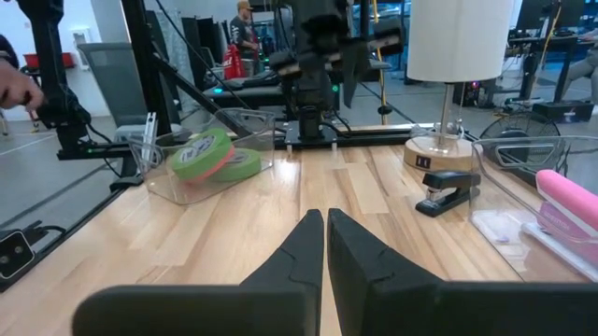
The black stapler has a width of 6 centimeters.
